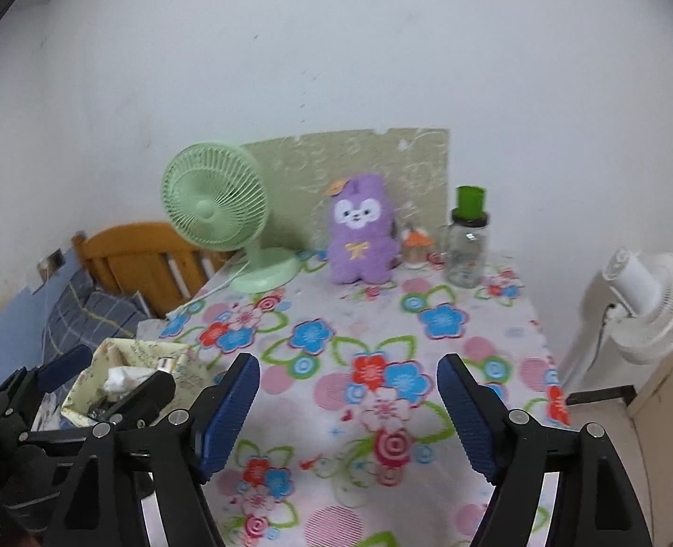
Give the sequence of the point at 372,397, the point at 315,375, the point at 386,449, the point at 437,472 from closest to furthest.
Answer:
1. the point at 437,472
2. the point at 386,449
3. the point at 372,397
4. the point at 315,375

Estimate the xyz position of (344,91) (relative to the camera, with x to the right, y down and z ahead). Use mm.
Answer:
(12, -369, 504)

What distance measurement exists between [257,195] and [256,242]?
6.50 inches

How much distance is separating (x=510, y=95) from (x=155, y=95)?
0.858 m

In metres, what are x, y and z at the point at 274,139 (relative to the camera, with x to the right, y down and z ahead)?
(-0.140, -0.301, 0.593)

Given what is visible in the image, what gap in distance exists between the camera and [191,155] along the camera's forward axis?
0.418m

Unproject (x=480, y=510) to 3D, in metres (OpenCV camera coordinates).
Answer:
(0.146, 0.243, 0.195)

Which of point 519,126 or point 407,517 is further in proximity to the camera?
point 519,126

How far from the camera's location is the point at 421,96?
0.476 m

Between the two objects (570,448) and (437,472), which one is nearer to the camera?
(570,448)

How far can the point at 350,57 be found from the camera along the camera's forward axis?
18.10 inches

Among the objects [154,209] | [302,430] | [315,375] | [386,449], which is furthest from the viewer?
[154,209]

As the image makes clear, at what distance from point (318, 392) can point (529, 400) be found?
28.9 cm

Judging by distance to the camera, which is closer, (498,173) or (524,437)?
(524,437)

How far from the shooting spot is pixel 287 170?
0.629 meters

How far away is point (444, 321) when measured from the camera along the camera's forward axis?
453 mm

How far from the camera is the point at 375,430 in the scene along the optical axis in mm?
309

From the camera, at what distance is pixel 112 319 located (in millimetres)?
812

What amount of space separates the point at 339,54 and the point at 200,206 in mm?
399

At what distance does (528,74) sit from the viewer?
380 mm

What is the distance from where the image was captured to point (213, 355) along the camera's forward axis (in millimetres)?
449

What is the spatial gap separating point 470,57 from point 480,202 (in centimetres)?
30.4

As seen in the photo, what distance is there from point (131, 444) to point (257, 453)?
0.924 feet
